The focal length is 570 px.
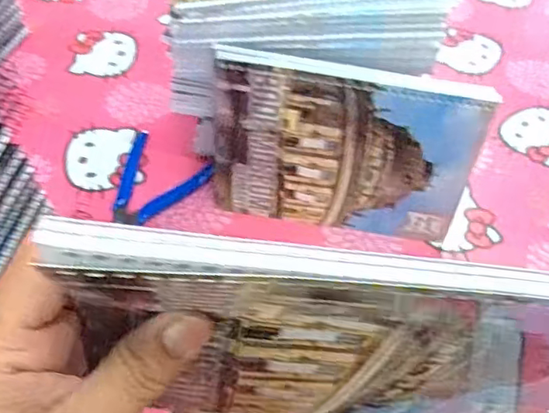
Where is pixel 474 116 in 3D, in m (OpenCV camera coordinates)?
(0.137, -0.062, 0.390)

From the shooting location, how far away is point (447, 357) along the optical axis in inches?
7.94

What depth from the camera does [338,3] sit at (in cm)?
39.9

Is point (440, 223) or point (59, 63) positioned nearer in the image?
point (440, 223)

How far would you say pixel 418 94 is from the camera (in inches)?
15.39

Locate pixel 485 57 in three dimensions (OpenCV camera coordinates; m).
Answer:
(0.239, -0.169, 0.647)

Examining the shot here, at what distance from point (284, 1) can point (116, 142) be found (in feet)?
0.776

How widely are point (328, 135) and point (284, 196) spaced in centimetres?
7.4

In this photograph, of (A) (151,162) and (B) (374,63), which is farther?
(A) (151,162)

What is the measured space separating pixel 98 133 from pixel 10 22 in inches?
7.04

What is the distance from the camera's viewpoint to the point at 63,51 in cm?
63.6

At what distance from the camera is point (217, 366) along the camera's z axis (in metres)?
0.211

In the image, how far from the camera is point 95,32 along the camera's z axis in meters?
0.654

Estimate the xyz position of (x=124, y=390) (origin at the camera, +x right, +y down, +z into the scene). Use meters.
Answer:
(-0.046, 0.056, 0.173)

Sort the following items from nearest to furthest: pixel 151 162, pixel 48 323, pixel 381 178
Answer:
pixel 48 323 → pixel 381 178 → pixel 151 162

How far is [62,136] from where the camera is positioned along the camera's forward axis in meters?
0.546

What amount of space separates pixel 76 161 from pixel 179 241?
433 millimetres

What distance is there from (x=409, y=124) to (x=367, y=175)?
60mm

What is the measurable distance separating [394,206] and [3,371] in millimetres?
354

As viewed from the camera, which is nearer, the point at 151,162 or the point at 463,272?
the point at 463,272

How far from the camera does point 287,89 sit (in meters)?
0.411

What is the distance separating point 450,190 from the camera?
0.443 m

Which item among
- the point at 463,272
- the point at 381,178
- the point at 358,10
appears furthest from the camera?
the point at 381,178
